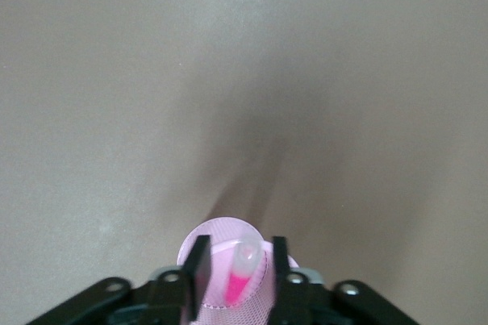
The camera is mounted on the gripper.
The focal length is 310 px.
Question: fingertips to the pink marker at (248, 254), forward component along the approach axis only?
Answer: 3.0 centimetres.

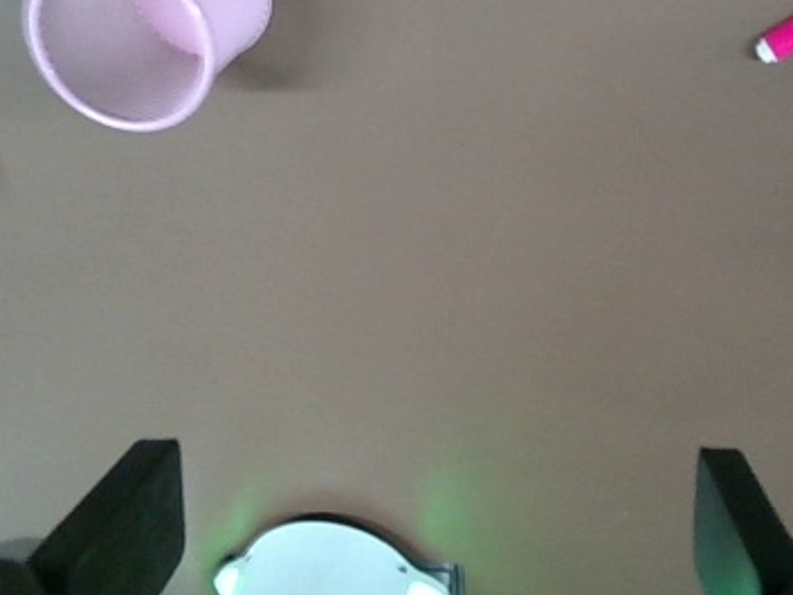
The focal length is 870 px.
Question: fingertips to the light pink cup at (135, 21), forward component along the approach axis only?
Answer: 33.5 centimetres.

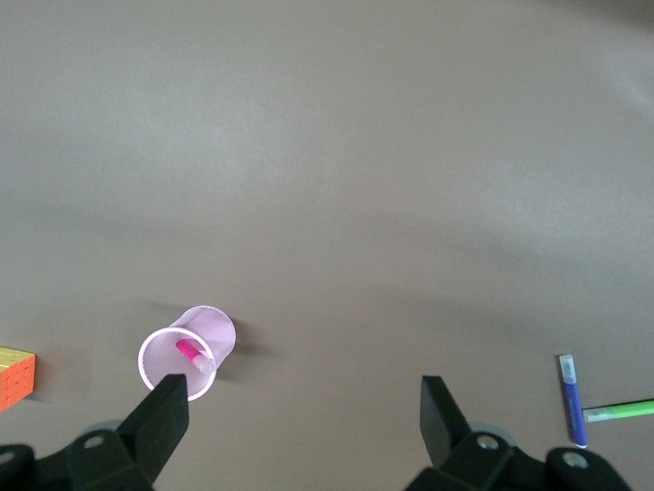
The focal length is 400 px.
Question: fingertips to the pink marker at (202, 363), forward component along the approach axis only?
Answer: 26.2 centimetres.

